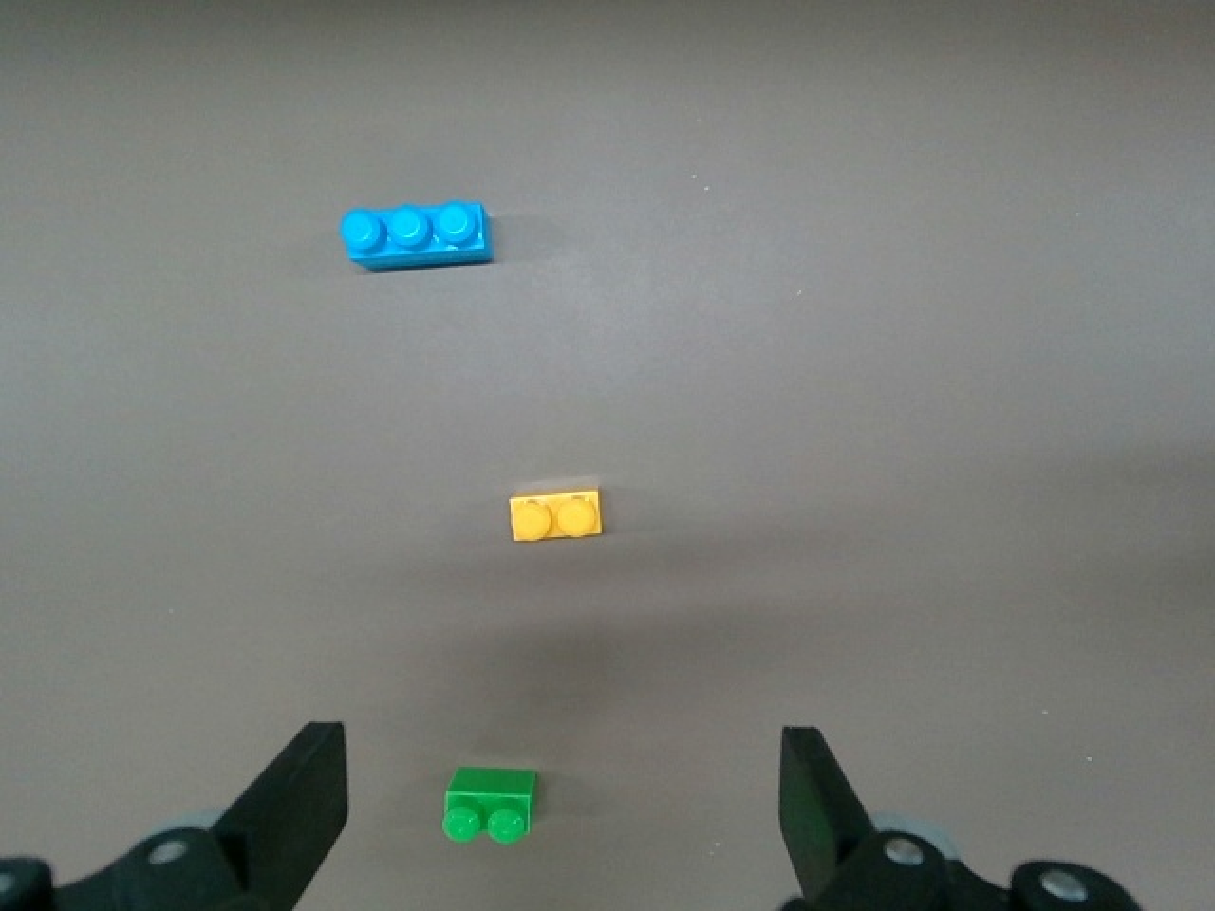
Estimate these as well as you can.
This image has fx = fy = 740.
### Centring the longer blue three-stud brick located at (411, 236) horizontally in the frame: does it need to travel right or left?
right

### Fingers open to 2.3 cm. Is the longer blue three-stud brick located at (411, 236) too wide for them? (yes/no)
yes

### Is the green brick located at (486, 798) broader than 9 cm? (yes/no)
no

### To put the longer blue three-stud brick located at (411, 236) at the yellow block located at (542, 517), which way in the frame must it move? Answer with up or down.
down

